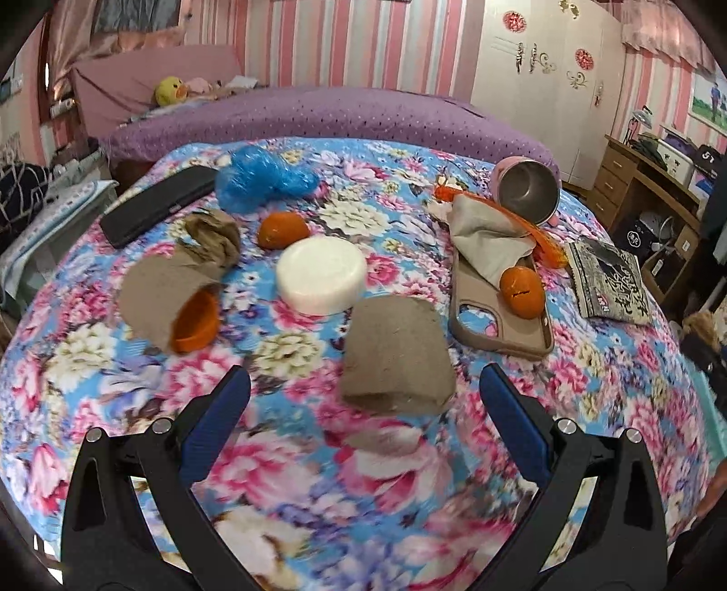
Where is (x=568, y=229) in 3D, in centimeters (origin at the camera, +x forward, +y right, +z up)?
(28.3, 26.1, 7.7)

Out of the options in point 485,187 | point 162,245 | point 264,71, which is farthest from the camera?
point 264,71

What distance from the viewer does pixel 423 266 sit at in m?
0.206

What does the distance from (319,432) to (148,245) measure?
0.710 ft

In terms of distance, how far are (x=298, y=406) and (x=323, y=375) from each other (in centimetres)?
2.1

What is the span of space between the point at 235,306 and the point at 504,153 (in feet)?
3.311

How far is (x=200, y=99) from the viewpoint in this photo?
1.283m

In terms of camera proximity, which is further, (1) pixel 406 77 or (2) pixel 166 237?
(1) pixel 406 77

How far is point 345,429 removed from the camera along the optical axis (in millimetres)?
117

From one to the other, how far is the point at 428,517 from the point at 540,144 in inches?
50.02

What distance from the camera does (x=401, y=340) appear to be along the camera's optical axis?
12.9 cm

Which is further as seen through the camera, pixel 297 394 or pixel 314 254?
pixel 314 254

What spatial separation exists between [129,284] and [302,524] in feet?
0.494

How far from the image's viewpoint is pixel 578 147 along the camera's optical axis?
180.1 centimetres

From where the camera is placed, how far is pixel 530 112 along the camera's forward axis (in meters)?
1.715

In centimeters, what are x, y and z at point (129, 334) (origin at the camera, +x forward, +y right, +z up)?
(13.2, -15.0, -2.9)

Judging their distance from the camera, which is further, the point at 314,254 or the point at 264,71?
the point at 264,71

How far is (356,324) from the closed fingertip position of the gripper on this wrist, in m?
0.019

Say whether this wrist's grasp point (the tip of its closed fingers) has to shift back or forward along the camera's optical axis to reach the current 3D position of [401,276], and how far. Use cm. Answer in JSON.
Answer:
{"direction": "forward", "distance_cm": 6.4}

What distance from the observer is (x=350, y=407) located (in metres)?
0.124

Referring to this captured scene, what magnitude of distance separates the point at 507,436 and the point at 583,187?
3124 mm

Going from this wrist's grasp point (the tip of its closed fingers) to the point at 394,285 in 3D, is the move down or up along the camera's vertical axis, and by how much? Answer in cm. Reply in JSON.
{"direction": "up", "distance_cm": 3.7}

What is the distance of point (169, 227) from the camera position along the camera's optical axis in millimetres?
216

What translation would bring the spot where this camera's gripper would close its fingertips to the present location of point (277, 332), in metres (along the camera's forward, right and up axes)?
(0.023, -0.048, 0.010)

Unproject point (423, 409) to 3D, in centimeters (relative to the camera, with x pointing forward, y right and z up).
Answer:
(12.3, 2.9, -5.7)

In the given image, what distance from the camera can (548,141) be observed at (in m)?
1.848

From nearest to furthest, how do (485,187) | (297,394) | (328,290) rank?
(297,394)
(328,290)
(485,187)
